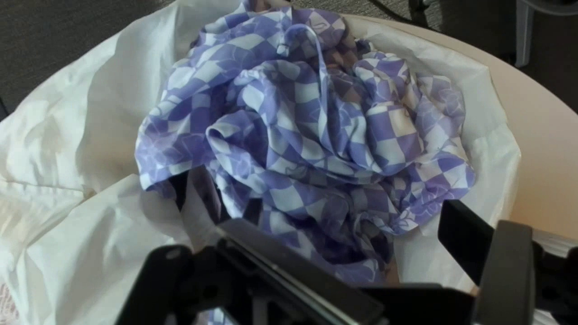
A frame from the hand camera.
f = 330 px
Question: Which is nearer to the camera, would you say: point (144, 278) or point (93, 243)?
Answer: Point (144, 278).

Question: Point (492, 44) vs point (136, 28), which is nearer the lens?
Answer: Point (136, 28).

Question: distance camera point (139, 88)
Answer: 215 millimetres.

Question: So how far away from us is point (25, 267) in this picture?
Answer: 191 millimetres.

Question: Measure the straight-line distance from point (139, 88) to point (136, 28).
Answer: 40 millimetres.

Question: What is the distance between the camera and point (226, 280)?
Answer: 112 millimetres.

Question: What's the length of the vector from point (226, 280) to point (93, 243)?
Answer: 110 millimetres.

